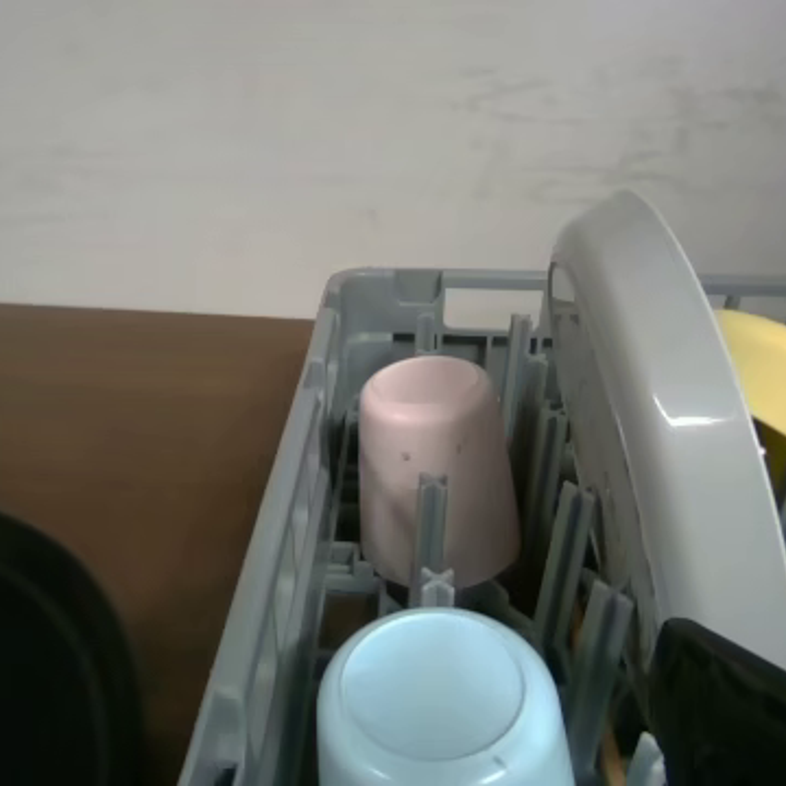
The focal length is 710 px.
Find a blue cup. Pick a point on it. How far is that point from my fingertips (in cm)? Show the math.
Where the fingertips would meet: at (304, 651), depth ≈ 9.5 cm
Blue cup: at (444, 699), depth ≈ 16.4 cm
Forward = object depth − fingertip depth = 16.4 − 9.5 = 6.9 cm
Right of the fingertips ≈ 3.2 cm
Down from the fingertips ≈ 3.7 cm
Total distance = √(forward² + right² + down²) = √(6.9² + 3.2² + 3.7²) = 8.5 cm
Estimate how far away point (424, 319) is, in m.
0.453
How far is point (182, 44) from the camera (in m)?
0.550
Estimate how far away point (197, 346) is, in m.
0.597
